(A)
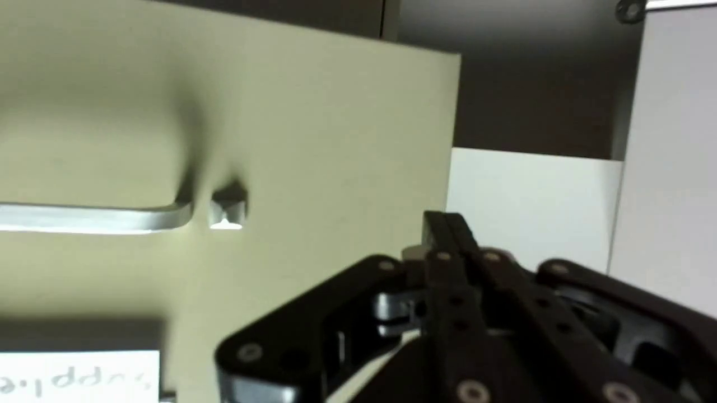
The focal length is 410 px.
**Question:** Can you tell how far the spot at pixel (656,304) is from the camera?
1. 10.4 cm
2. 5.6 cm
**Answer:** 1

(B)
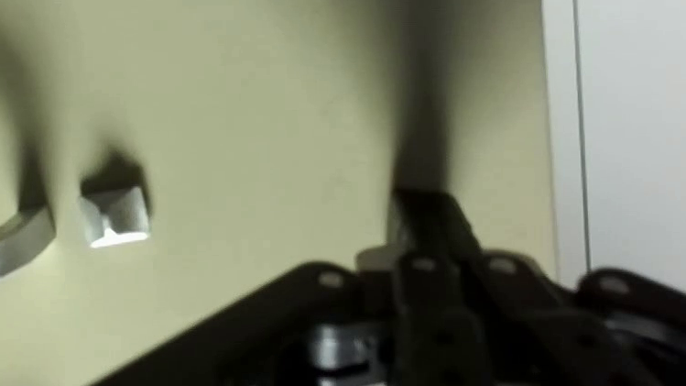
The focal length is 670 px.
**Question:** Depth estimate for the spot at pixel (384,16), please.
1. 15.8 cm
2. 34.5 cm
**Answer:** 1

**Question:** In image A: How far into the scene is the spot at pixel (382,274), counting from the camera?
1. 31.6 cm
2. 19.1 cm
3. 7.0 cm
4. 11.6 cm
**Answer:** 4

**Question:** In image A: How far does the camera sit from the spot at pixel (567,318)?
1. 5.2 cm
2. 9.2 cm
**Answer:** 2

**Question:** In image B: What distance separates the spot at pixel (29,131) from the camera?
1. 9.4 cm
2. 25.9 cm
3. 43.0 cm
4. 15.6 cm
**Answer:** 4

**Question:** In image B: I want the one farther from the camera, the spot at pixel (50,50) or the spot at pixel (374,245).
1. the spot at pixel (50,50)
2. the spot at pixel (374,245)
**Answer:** 2

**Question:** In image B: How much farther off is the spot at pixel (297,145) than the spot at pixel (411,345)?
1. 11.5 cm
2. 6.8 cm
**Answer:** 2

